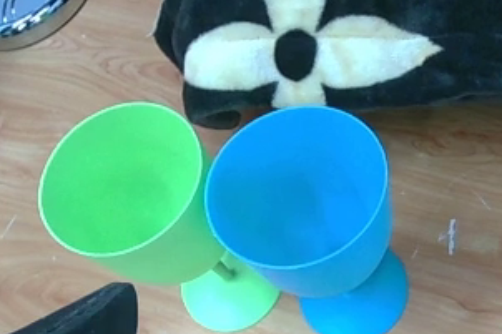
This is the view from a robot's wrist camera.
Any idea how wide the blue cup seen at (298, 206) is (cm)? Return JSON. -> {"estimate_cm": 7.9}
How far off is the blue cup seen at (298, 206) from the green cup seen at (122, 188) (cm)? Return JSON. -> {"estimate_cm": 10.0}
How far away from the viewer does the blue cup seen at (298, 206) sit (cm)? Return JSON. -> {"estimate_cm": 36.4}
